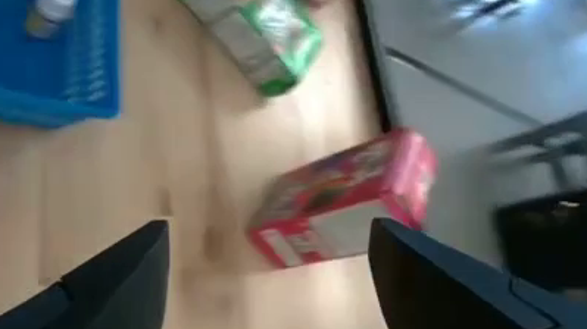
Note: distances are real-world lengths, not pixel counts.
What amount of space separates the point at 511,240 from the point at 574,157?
0.660 metres

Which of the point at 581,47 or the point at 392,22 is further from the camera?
the point at 581,47

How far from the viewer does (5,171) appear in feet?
0.829

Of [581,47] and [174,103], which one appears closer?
[174,103]

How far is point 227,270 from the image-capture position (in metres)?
0.345

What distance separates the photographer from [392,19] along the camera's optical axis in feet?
8.716

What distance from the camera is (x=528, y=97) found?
3.718 metres

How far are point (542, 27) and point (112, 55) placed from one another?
15.866 feet

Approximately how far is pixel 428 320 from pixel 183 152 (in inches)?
11.22

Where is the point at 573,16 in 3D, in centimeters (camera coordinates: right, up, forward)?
(271.6, 145.1, 500.9)

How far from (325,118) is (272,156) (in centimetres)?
9.6

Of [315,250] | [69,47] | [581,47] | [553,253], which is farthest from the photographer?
[581,47]

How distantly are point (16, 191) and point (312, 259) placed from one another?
0.659 ft

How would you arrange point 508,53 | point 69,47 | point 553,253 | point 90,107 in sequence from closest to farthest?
point 90,107
point 69,47
point 553,253
point 508,53

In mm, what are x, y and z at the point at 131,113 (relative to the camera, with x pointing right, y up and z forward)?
(-114, 36, 325)

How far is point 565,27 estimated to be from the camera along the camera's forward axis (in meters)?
4.821

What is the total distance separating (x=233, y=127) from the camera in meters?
0.392

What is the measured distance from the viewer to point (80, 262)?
270 millimetres

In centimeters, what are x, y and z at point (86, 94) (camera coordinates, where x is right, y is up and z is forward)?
(-12.3, 4.1, 27.0)

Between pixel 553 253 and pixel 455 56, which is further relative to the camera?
pixel 455 56

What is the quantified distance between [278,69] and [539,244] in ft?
8.417

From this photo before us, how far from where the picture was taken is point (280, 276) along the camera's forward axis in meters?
0.380

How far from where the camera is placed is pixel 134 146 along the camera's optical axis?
31.9cm
